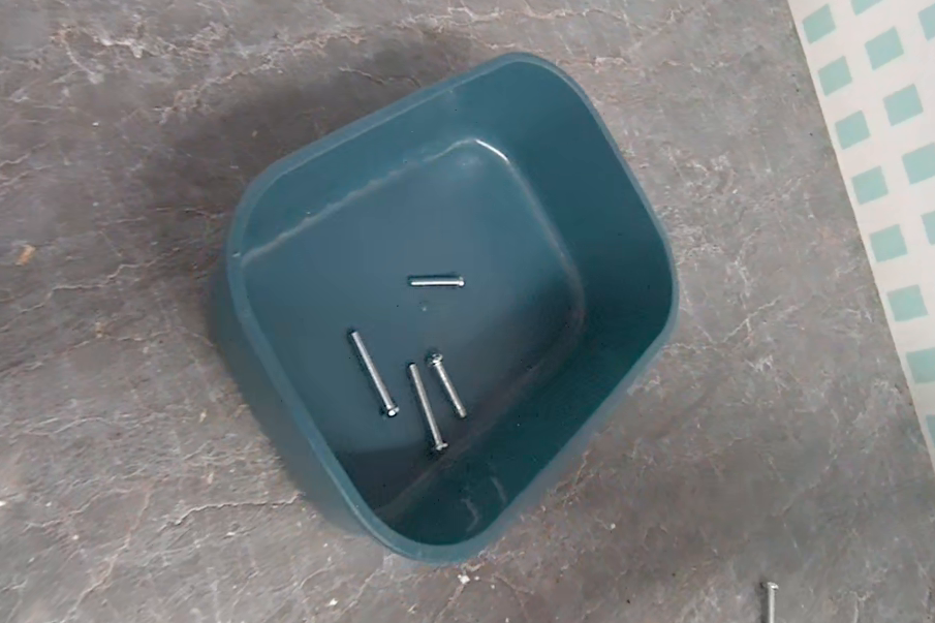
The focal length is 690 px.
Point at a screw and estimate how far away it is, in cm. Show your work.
Position in the image: (391, 410)
Opposite edges: (350, 330), (393, 416)
Size in the image = sqrt((393 - 350)^2 + (416 - 330)^2) = 96 px
Physical size: about 4.4 cm
Depth = focal length * physical size / size in the image = 690 * 4.4 / 96 = 31.6 cm
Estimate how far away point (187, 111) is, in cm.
32.4
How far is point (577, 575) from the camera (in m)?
0.37
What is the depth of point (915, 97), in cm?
67.9
